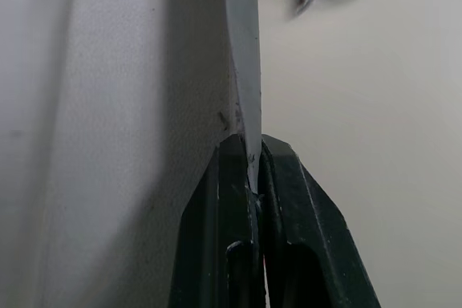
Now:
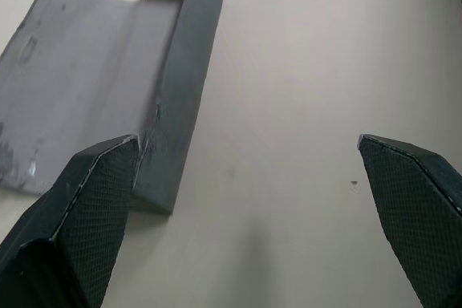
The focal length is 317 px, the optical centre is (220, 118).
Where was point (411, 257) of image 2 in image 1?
on the gripper
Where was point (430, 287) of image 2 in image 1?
on the gripper
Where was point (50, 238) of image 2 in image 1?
on the gripper
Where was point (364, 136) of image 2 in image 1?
on the gripper
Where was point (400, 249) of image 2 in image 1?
on the gripper
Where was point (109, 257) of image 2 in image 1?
on the gripper
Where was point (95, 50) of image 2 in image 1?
[137, 44]
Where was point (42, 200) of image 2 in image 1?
on the gripper
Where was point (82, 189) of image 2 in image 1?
on the gripper
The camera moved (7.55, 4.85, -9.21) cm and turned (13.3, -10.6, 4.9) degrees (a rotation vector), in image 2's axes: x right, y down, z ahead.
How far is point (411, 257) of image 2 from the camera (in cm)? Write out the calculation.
Match in image 1: it moves with the camera, so can't triangulate
Depth ~ 7.4 cm
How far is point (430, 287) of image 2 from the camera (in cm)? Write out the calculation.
Match in image 1: it moves with the camera, so can't triangulate
Depth ~ 6.7 cm
